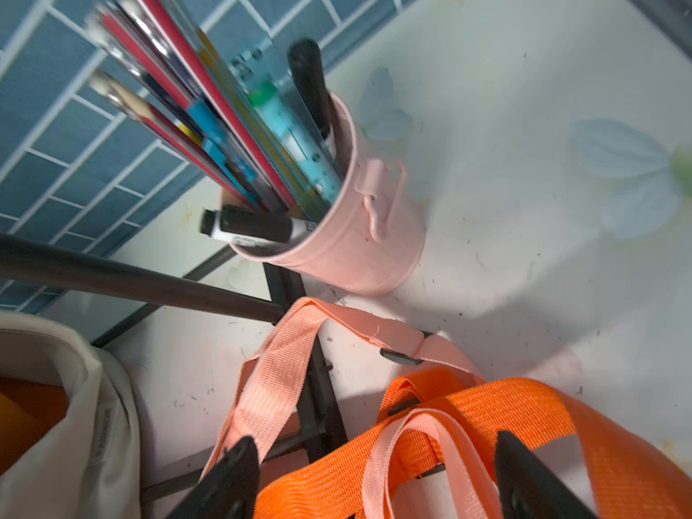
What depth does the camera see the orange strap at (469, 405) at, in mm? approx. 156 millimetres
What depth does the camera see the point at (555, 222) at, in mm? approx. 196 millimetres
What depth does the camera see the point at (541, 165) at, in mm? approx. 209 millimetres
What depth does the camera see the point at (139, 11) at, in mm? approx. 127 millimetres
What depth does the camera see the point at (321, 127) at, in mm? approx. 168 millimetres
